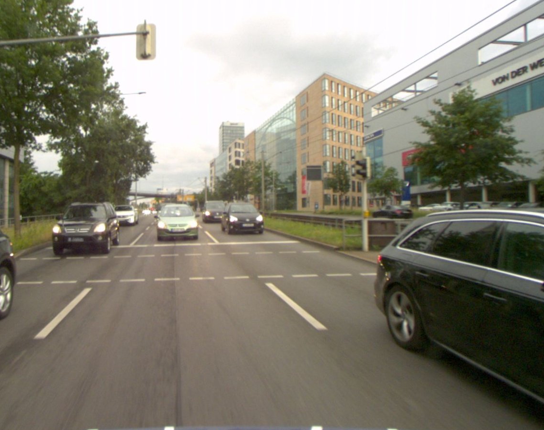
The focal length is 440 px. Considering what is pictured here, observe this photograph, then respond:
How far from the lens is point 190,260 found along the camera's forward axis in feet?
40.9

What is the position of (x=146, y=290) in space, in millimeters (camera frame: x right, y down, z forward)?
(-2487, 1457, 8120)

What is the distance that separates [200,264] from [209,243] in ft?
18.4

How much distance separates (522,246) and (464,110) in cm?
4048

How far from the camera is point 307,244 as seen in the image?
16291 mm

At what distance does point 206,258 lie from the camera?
12757mm

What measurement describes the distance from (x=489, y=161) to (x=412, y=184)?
87.1ft

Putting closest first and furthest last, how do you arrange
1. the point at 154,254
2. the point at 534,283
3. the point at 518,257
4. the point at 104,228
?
the point at 534,283 → the point at 518,257 → the point at 104,228 → the point at 154,254

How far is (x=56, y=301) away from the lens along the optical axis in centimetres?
702

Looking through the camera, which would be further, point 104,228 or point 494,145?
point 494,145

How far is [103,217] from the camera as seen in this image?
14.4m

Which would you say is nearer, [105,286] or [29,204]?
[105,286]

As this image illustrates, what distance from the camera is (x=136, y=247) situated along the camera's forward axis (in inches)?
617

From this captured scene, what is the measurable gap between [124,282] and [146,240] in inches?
397

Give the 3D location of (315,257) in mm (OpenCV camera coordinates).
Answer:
(1066, 1218, 13326)

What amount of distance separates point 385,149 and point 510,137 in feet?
103

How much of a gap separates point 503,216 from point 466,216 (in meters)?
3.48

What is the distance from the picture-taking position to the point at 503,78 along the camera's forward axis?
52.1 metres

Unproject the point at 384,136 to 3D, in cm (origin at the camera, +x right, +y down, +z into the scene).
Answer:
(1636, -1251, 7530)

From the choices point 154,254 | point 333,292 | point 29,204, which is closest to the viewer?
point 333,292

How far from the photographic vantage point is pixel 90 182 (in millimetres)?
31307

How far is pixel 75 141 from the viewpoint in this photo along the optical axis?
2882 cm

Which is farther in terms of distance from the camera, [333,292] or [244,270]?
[244,270]
